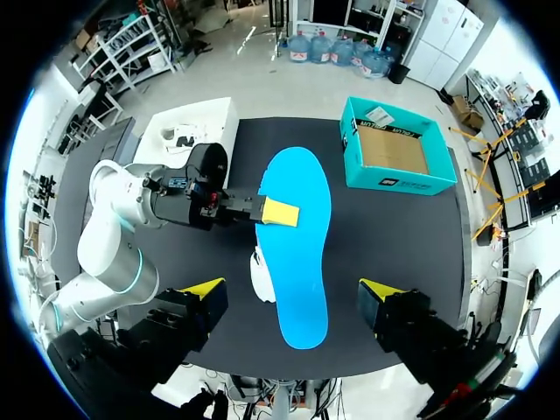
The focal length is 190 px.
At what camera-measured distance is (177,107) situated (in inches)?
65.27

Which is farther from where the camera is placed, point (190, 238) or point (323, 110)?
point (323, 110)

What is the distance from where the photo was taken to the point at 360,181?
54.4 centimetres

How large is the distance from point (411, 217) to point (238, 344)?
0.757m

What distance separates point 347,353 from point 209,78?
2948 mm

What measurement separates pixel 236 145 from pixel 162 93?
2598 mm

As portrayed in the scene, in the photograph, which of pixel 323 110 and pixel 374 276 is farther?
pixel 323 110

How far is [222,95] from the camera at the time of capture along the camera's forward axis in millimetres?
1662

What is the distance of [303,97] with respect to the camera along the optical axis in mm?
1640

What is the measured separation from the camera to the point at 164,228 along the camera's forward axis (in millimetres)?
560

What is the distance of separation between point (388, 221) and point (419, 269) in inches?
8.99

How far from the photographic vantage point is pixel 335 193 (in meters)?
0.595

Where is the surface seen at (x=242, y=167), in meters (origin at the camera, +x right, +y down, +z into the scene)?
(-0.176, -0.167, 0.611)

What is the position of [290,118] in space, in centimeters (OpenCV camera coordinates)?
(-1.2, -38.6, 66.2)

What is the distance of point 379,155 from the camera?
622 mm

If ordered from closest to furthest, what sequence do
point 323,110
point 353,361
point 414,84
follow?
point 353,361 < point 323,110 < point 414,84

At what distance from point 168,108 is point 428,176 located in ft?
8.755

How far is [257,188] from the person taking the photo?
59.4 cm

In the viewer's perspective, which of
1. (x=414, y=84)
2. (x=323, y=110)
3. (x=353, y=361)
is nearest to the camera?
(x=353, y=361)

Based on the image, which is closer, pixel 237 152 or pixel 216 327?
pixel 216 327

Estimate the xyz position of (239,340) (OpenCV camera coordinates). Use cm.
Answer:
(-17.8, 41.4, 48.5)

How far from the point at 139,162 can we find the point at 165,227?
0.278 metres

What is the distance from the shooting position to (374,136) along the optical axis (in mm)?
642
